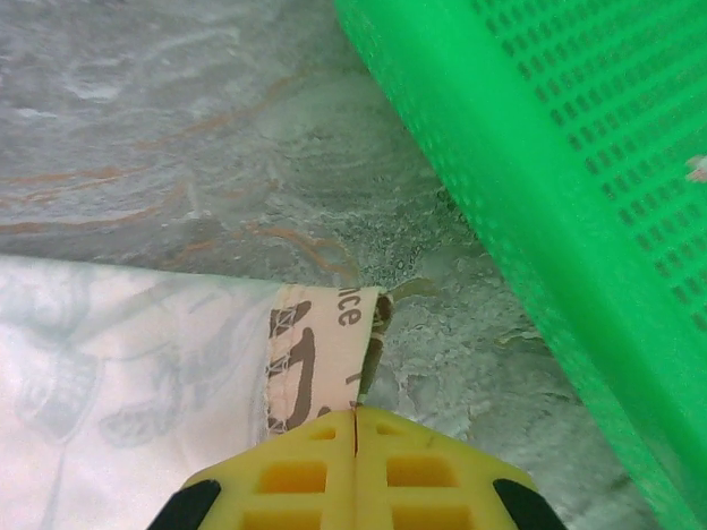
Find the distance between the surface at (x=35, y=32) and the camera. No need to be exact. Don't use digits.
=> One hundred seventy-two millimetres.
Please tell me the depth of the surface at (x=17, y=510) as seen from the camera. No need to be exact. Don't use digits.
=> One hundred thirty-four millimetres.
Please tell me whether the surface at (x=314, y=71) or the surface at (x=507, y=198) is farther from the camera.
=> The surface at (x=314, y=71).
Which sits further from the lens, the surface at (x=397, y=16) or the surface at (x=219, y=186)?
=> The surface at (x=219, y=186).
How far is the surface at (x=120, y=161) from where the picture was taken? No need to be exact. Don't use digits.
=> One hundred sixty-five millimetres.
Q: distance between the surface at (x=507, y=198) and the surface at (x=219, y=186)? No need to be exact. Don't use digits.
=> One hundred twenty-three millimetres.
